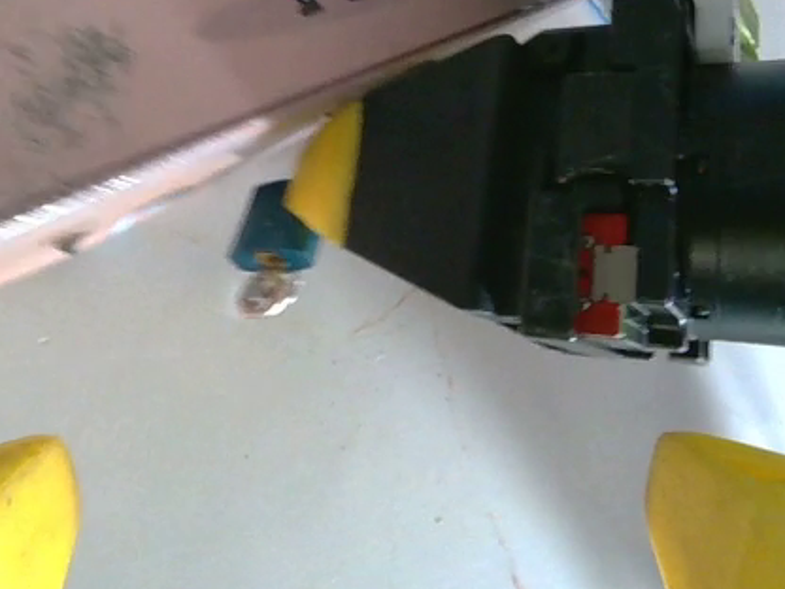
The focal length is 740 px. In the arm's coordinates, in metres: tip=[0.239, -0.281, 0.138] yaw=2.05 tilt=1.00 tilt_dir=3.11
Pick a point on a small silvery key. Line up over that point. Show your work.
Small silvery key: at (274, 250)
Where the gripper would land: (68, 483)
Gap right in the image ≈ 0.029 m
Gap up in the image ≈ 0.053 m
Image right, in the arm's axes = (cos(yaw), sin(yaw)) = (cos(2.05), sin(2.05)) = (-0.461, 0.887)
Image up, in the arm's axes = (-sin(yaw), cos(yaw)) = (-0.887, -0.461)
Move = gap right × image right + gap up × image up = 0.029 × (-0.461, 0.887) + 0.053 × (-0.887, -0.461) = (-0.060, 0.001) m
Target = tip + move = (0.239, -0.281) + (-0.060, 0.001) = (0.179, -0.280) m
Length of the move = √((-0.060)² + 0.001²) = 0.060 m
Already lined up (within 0.02 m)? 0.060 ≥ 0.02, so no
